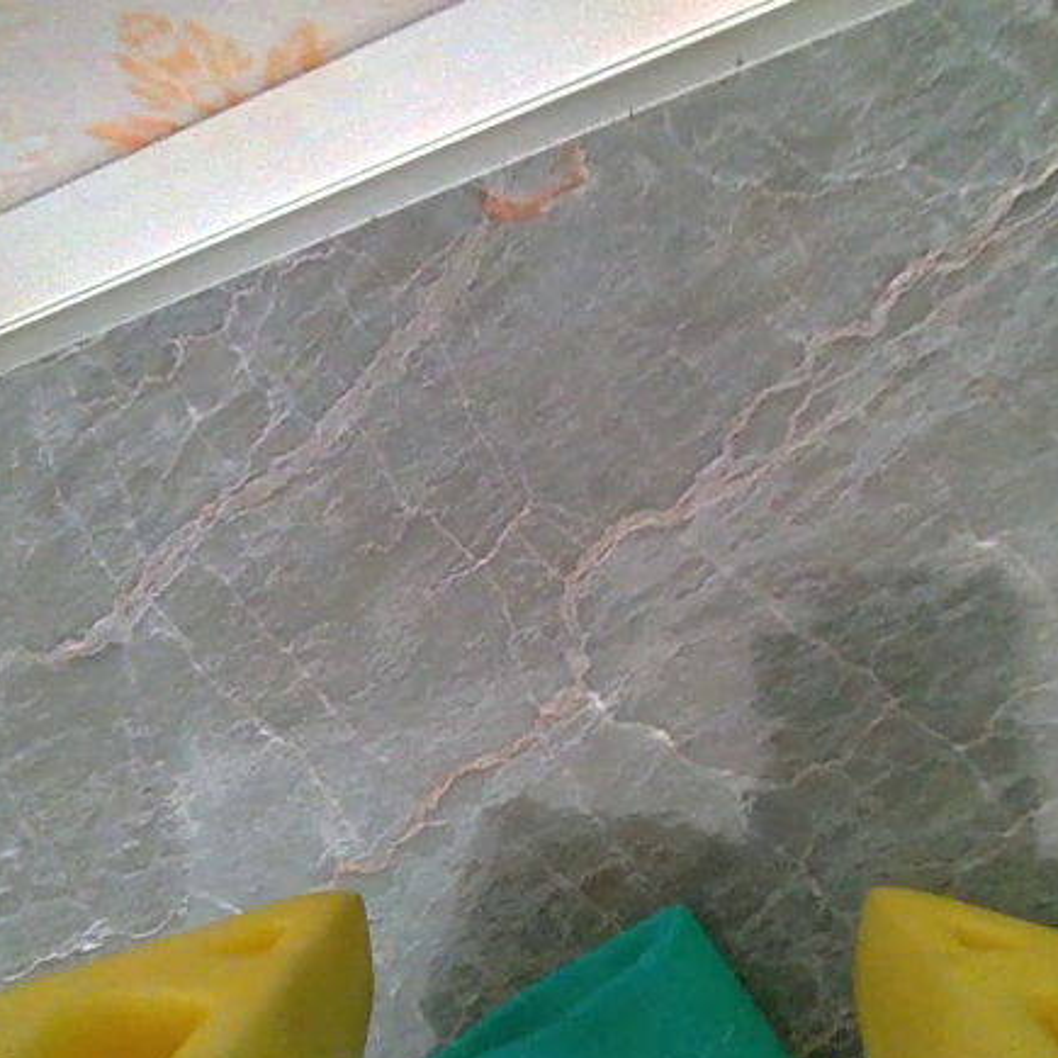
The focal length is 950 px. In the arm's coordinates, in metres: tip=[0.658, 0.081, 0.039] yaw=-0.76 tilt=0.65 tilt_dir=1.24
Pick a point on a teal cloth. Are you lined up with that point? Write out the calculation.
Teal cloth: at (638, 1056)
Where the gripper would land if it went straight down: (639, 911)
Gap right in the image ≈ 0.000 m
Gap up in the image ≈ -0.015 m
Image right, in the arm's axes = (cos(yaw), sin(yaw)) = (cos(-0.76), sin(-0.76)) = (0.725, -0.689)
Image up, in the arm's axes = (-sin(yaw), cos(yaw)) = (0.689, 0.725)
Move = gap right * image right + gap up * image up = 0.000 * (0.725, -0.689) + (-0.015) * (0.689, 0.725) = (-0.010, -0.011) m
Target = tip + move = (0.658, 0.081) + (-0.010, -0.011) = (0.648, 0.070) m
Length of the move = sqrt((-0.010)^2 + (-0.011)^2) = 0.015 m
Lined up (within 0.02 m)? 0.015 < 0.02, so yes
